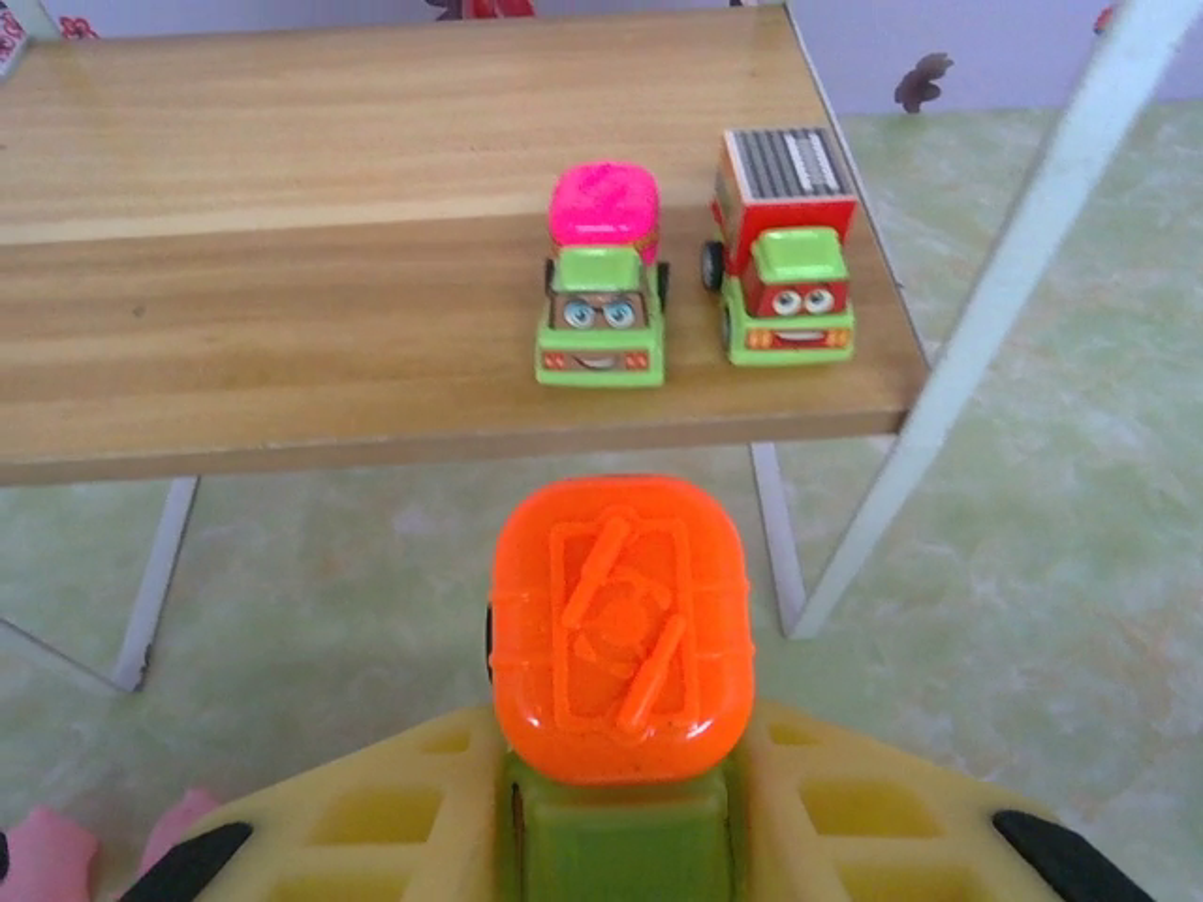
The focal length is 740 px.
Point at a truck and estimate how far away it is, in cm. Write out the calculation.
Pixel: (782, 207)
Edges: (780, 128), (780, 365)
Apparent size = 365 − 128 = 237 px
True size ≈ 5.7 cm
Distance = focal length × true size / apparent size = 740 × 5.7 / 237 = 17.8 cm
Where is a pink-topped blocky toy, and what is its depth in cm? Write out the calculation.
Pixel: (598, 339)
Edges: (598, 385), (607, 161)
Apparent size = √((607 − 598)² + (385 − 161)²) = 224 px
True size ≈ 5.4 cm
Distance = focal length × true size / apparent size = 740 × 5.4 / 224 = 17.8 cm
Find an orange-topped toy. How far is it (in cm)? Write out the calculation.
Pixel: (624, 684)
Edges: (622, 478), (622, 782)
Apparent size = 782 − 478 = 304 px
True size ≈ 3.1 cm
Distance = focal length × true size / apparent size = 740 × 3.1 / 304 = 7.5 cm
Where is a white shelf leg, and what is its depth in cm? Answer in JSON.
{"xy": [1147, 32], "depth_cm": 9.7}
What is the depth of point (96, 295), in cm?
20.1
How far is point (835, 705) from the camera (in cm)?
29.4
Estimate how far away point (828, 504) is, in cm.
34.5
